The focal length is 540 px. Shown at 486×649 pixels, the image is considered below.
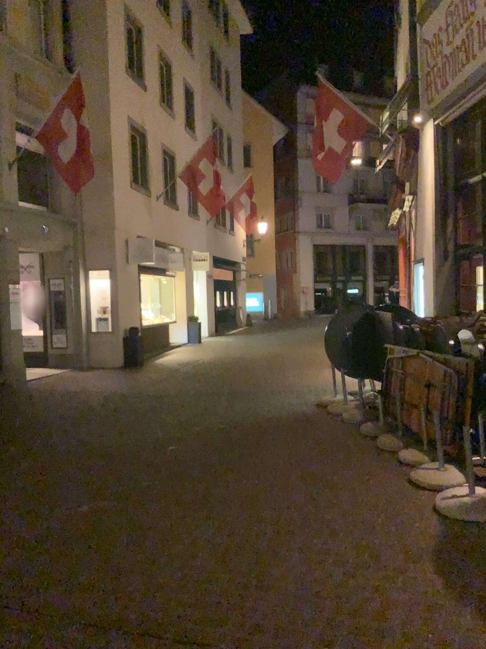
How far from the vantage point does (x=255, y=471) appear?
15.2 feet

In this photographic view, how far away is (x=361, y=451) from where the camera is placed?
4.89 m

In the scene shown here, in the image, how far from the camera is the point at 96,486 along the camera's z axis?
459 cm

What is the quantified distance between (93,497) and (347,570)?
2.30m

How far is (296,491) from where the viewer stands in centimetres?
409

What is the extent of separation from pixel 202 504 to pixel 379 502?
128 cm

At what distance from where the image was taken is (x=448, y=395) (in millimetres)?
4414

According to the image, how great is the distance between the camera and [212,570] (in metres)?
3.04

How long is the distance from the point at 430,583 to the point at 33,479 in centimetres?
362

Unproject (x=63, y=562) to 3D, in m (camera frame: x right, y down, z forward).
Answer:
(-1.10, 1.51, 3.32)

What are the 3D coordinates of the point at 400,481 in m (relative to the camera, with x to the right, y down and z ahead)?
(1.20, 1.24, 4.09)

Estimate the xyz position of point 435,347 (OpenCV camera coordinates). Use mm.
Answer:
(1694, 262, 4734)

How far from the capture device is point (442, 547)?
3.04 meters

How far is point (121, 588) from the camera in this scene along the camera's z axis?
2.96 metres

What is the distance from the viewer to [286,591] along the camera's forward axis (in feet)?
9.09
